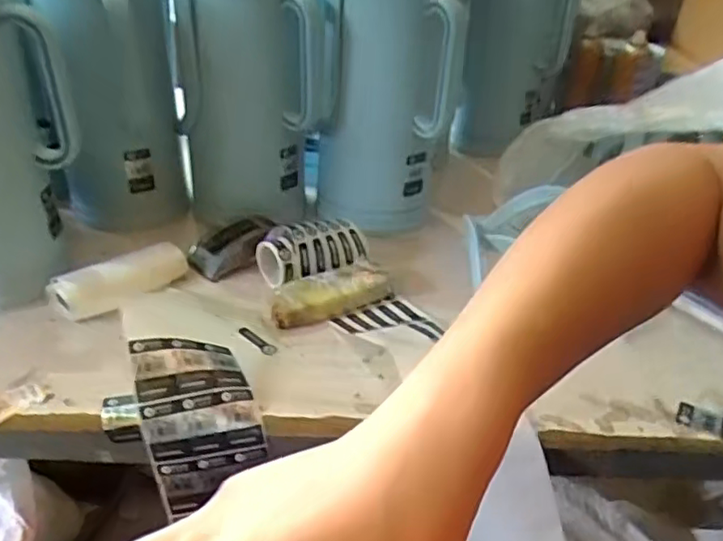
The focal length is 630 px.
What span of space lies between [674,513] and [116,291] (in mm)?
846

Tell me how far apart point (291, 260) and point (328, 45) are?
0.975ft

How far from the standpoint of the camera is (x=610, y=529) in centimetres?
75.2

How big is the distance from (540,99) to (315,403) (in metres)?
0.76

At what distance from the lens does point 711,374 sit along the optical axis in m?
0.61

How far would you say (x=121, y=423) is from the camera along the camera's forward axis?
0.51 m

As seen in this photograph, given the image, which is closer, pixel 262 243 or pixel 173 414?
pixel 173 414

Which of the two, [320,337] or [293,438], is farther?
[320,337]

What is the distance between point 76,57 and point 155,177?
160mm

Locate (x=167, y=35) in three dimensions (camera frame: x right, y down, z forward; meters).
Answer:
(-0.232, -0.280, 0.753)

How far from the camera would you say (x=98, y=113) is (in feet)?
2.33

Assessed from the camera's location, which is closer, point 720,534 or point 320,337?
point 320,337

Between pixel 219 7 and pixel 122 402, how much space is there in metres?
0.47

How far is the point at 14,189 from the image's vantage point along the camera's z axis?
0.61 metres

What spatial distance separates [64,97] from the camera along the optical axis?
608mm

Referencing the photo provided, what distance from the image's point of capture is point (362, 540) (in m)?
0.18

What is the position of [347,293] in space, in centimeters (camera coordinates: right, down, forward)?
(-1.5, 2.5, 66.0)

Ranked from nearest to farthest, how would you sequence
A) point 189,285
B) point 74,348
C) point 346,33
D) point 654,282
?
point 654,282, point 74,348, point 189,285, point 346,33

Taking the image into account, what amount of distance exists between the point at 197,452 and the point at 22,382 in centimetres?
17.8

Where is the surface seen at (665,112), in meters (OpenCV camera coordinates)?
(0.320, -0.167, 0.692)

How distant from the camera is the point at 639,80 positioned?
1159 mm

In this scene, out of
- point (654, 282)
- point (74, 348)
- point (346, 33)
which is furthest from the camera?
point (346, 33)

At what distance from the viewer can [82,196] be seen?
784mm
